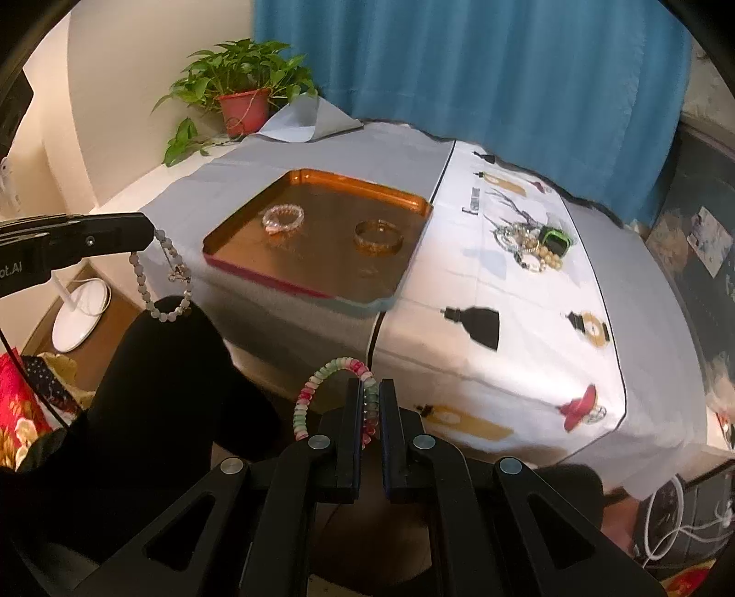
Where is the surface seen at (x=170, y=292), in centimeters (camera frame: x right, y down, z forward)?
(-34.6, -3.2, 40.6)

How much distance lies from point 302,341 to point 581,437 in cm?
37.0

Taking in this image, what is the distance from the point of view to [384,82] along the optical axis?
1.946 ft

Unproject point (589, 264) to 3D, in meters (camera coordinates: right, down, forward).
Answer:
(0.397, -0.083, 0.391)

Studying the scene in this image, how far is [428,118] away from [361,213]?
0.489m

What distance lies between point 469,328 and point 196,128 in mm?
861

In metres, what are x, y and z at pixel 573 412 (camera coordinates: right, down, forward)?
(0.226, 0.111, 0.235)

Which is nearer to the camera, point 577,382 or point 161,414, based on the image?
point 161,414

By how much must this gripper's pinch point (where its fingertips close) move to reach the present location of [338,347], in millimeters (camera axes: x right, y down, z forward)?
(-32, 3, 169)

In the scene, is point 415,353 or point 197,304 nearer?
point 415,353

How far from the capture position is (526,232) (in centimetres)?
41.9

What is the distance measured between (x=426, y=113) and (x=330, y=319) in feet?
2.233

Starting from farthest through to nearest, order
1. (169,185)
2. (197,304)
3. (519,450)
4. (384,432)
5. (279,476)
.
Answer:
(169,185), (197,304), (519,450), (384,432), (279,476)

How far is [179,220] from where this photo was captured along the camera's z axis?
36.3 cm

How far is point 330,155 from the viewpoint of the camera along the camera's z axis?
54.0cm

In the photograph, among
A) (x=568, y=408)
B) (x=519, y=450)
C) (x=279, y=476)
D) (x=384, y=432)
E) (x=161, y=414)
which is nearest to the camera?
(x=279, y=476)

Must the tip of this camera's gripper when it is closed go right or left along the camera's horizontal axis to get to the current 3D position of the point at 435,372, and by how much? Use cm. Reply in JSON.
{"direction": "right", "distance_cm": 6.5}

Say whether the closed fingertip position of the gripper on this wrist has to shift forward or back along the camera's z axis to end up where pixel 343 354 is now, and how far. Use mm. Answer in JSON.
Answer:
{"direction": "forward", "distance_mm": 176}

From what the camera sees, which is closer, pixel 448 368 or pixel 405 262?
pixel 448 368

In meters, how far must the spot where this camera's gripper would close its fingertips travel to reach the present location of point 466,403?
0.202

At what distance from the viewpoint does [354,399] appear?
0.103m

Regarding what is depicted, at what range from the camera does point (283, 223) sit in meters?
0.363

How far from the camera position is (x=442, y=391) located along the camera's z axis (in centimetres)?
28.8

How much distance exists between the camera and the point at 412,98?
2.071ft

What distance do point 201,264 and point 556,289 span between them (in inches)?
18.79

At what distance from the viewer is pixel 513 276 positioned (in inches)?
13.30

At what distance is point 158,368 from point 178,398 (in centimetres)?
4.0
